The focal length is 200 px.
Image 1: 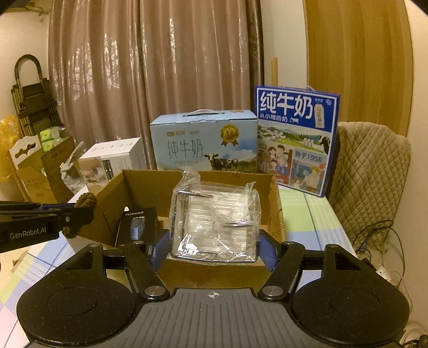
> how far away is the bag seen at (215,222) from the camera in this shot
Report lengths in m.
0.135 meters
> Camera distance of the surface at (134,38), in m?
1.054 meters
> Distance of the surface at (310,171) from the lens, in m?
0.489 meters
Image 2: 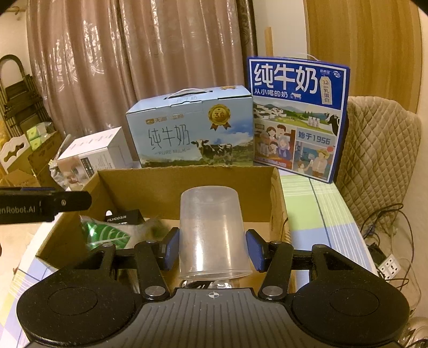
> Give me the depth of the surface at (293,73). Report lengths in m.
0.339 meters
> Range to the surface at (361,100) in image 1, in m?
0.483 meters
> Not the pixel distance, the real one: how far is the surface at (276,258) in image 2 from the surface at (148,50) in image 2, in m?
1.428 meters
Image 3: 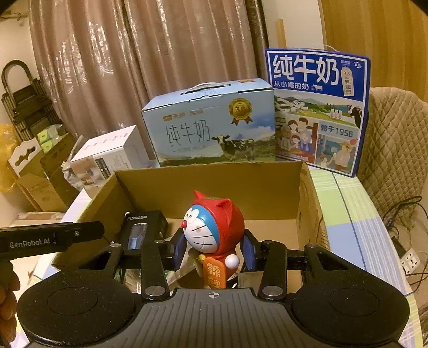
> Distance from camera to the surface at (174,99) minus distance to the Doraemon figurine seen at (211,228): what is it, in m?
0.272 meters
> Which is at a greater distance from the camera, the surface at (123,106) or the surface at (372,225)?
The surface at (123,106)
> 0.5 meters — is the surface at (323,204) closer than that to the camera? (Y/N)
Y
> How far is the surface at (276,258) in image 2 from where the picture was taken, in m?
0.078 meters
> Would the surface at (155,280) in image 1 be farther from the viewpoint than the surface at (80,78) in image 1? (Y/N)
N
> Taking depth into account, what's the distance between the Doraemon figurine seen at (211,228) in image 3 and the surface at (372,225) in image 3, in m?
0.354 meters
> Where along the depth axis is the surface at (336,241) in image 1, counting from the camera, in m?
0.365 meters
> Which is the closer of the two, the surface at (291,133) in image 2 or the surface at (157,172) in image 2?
The surface at (157,172) in image 2
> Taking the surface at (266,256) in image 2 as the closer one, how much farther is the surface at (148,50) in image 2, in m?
0.968 meters
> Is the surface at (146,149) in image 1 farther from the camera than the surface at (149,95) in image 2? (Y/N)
Y
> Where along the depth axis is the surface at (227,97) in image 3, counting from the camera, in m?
0.360 meters
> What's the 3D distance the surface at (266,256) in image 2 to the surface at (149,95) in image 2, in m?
1.408 meters
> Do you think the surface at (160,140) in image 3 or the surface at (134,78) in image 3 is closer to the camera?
The surface at (160,140) in image 3
